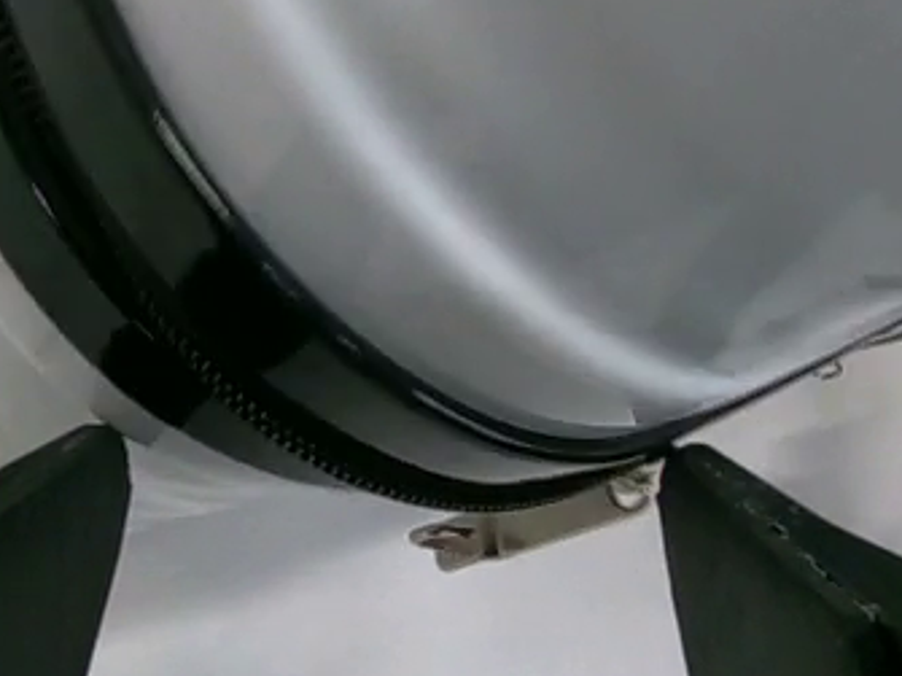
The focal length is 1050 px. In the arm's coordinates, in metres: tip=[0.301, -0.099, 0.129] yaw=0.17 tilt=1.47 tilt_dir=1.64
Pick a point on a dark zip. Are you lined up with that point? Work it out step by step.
Dark zip: at (310, 440)
Going straight down, the gripper lands at: (378, 469)
Offset right in the image ≈ -0.022 m
Offset up in the image ≈ -0.007 m (measured parallel to the ground, though from here the point appears above the landing spot)
Image right, in the arm's axes = (cos(yaw), sin(yaw)) = (cos(0.17), sin(0.17)) = (0.986, 0.169)
Image up, in the arm's axes = (-sin(yaw), cos(yaw)) = (-0.169, 0.986)
Move = offset right · image right + offset up · image up = -0.022 · (0.986, 0.169) + (-0.007) · (-0.169, 0.986) = (-0.021, -0.011) m
New position = tip + move = (0.301, -0.099) + (-0.021, -0.011) = (0.280, -0.110) m
Length of the move = √((-0.021)² + (-0.011)²) = 0.024 m
Lined up (within 0.02 m)? 0.024 ≥ 0.02, so no
